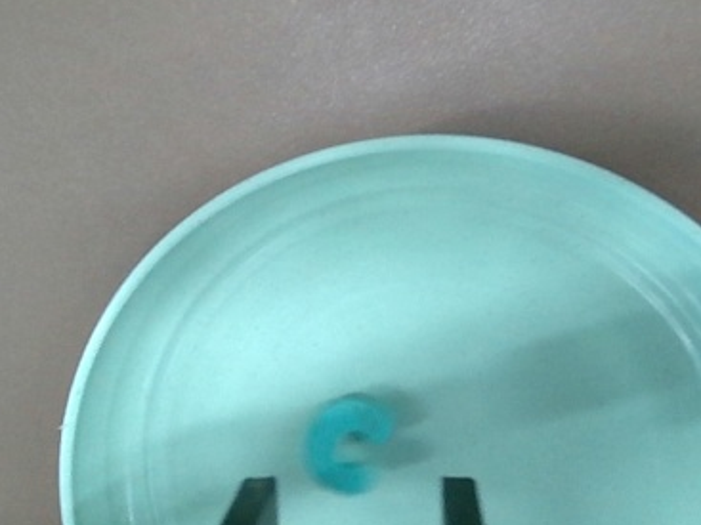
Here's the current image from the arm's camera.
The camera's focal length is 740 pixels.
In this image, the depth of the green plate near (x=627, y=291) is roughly 17.9cm.
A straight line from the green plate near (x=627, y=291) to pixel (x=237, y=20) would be 12.0cm long.
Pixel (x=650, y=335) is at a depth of 18.1cm.
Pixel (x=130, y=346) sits 19.2cm from the camera.
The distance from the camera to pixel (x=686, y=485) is 18.9cm.
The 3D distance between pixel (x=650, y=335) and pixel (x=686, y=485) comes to 4.3cm.
